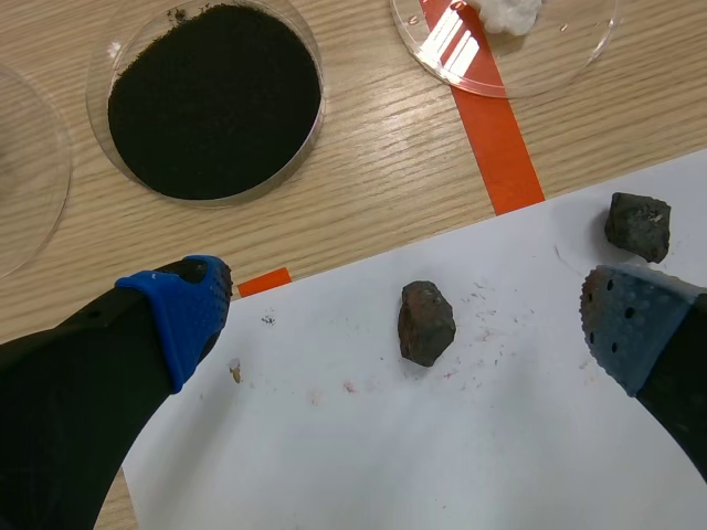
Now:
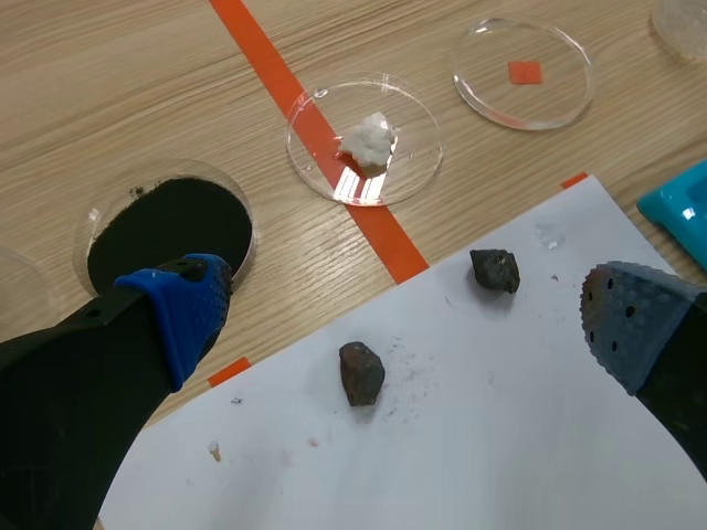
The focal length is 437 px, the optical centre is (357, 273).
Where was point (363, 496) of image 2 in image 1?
[395, 458]
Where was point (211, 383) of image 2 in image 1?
[241, 292]
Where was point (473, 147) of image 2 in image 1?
[661, 28]
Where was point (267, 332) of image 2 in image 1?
[318, 243]
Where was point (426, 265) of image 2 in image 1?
[542, 197]
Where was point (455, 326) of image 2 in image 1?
[558, 286]
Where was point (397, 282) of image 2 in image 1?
[496, 211]
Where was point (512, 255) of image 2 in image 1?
[668, 210]
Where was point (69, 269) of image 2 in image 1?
[85, 112]
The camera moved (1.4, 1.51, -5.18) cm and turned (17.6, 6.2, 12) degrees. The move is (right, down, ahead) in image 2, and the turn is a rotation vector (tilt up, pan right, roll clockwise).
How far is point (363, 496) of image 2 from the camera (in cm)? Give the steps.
Match in image 1: (395, 458)
Lens distortion: small
With the camera's turn undone = (395, 458) rotated by (-17.6, -6.2, -12) degrees = (411, 632)
Parallax in y = 632 − 496 = 136 px
Pixels from centre = 632 − 273 = 359 px
Depth = (focal length × move down − pixels from centre × move ahead) / parallax = (437 × 1.51 − 359 × (-5.18)) / 136 = (659.87 − (-1859.62)) / 136 = 2519.49 / 136 = 18.5 cm
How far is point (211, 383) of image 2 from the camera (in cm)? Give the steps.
Match in image 1: (241, 292)
Lens distortion: small
With the camera's turn undone = (241, 292) rotated by (-17.6, -6.2, -12) degrees = (200, 468)
Parallax in y = 468 − 383 = 85 px
Pixels from centre = 468 − 273 = 195 px
Depth = (focal length × move down − pixels from centre × move ahead) / parallax = (437 × 1.51 − 195 × (-5.18)) / 85 = (659.87 − (-1010.1)) / 85 = 1669.97 / 85 = 19.6 cm
